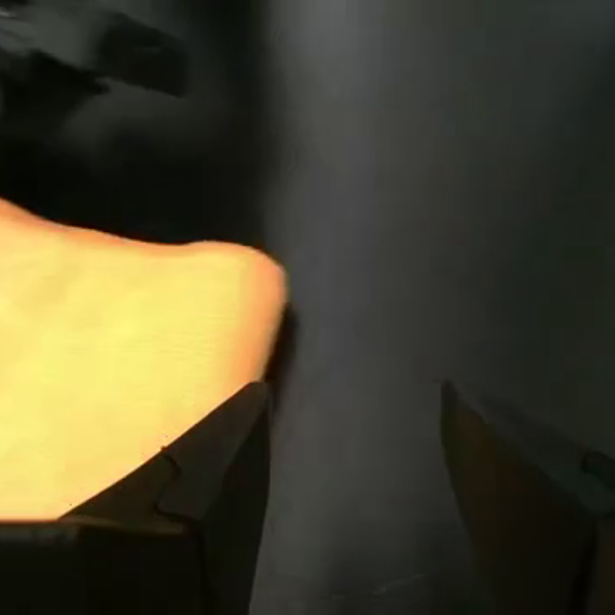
how far is the orange towel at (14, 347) off the gripper centerline, left or right?
Just about 125 millimetres to the left.

With 200 millimetres more along my pointing direction, would I still be short of the orange towel?
no

